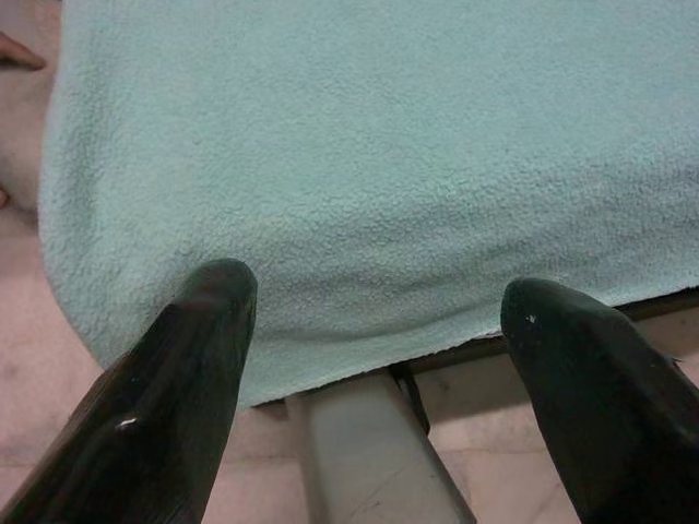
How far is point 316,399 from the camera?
0.233 meters

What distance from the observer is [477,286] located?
18.3 cm

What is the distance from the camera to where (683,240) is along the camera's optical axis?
0.639ft

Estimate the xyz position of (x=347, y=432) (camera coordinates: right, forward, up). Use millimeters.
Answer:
(-3, 211, -84)

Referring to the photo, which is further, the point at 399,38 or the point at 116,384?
the point at 399,38

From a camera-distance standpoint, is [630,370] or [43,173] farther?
[43,173]

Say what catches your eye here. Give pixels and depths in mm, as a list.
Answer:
- hanging hem (360, 360): 206 mm

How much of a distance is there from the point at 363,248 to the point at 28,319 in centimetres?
63.6

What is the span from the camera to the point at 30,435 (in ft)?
1.801

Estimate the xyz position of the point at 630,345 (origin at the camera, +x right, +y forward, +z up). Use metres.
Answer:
(0.043, 0.067, -0.013)

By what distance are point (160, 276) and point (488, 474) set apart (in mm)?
534

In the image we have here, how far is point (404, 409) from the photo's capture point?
22.9 cm

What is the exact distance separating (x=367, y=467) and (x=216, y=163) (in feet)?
0.476

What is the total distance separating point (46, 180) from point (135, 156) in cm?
3.1

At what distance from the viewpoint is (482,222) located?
0.545 ft

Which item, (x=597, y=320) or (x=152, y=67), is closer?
(x=597, y=320)

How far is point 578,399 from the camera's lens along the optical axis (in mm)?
72

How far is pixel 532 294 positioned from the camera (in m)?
0.091
